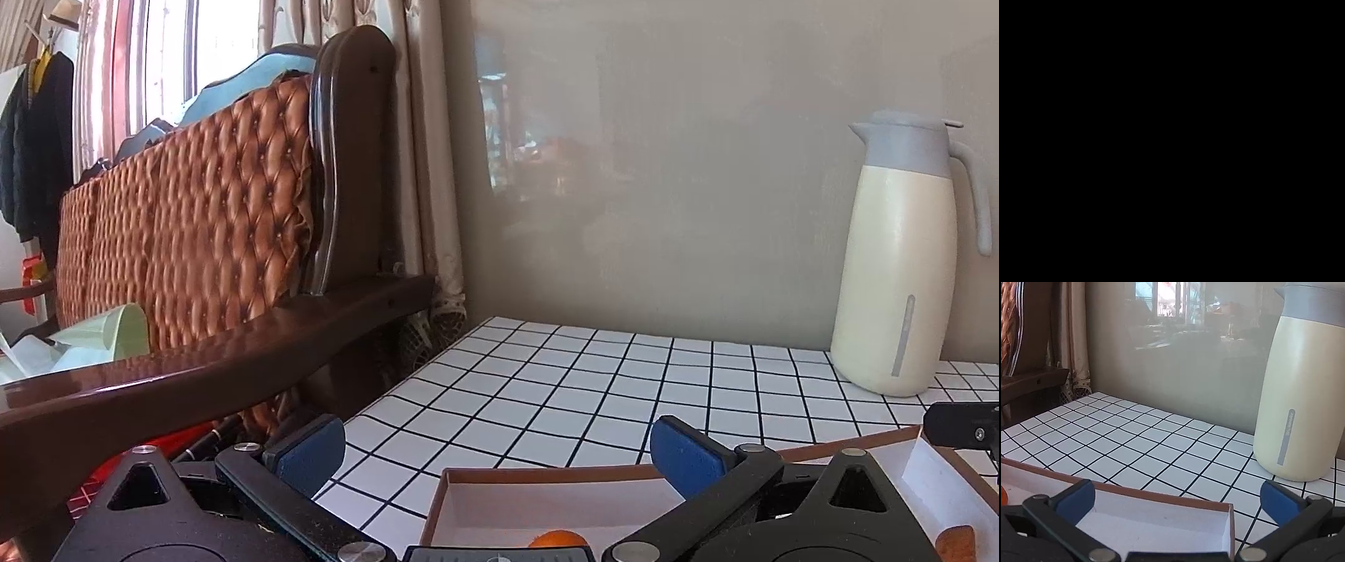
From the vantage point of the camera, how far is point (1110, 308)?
0.589 metres

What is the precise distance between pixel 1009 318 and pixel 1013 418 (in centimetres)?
25.7

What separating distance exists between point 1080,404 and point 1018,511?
52.3cm

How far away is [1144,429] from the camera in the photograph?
0.468m

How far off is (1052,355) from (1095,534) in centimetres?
56.6

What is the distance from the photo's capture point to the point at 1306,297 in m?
0.252

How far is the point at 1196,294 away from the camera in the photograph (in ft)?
1.509

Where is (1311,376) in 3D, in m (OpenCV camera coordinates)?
(0.166, -0.054, 0.272)

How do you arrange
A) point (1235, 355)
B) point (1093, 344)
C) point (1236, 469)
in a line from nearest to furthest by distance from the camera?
1. point (1236, 469)
2. point (1235, 355)
3. point (1093, 344)

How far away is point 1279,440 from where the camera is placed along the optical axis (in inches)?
12.47

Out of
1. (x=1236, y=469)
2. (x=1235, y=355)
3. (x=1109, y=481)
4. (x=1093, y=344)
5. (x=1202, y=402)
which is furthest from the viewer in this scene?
(x=1093, y=344)

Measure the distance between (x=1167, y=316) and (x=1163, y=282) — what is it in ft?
0.251

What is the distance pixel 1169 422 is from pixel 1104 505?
259 millimetres

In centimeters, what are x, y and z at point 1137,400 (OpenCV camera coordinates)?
(-8.7, -5.1, 63.1)

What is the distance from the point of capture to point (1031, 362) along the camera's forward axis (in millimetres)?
576

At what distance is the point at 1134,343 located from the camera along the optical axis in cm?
58.1

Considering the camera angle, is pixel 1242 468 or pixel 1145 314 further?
pixel 1145 314

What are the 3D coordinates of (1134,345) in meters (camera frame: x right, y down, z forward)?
(-0.091, -0.180, 0.584)

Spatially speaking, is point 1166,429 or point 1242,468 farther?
point 1166,429

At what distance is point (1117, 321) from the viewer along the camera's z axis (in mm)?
590

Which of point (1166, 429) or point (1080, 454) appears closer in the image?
point (1080, 454)

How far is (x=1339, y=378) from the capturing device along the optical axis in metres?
0.264
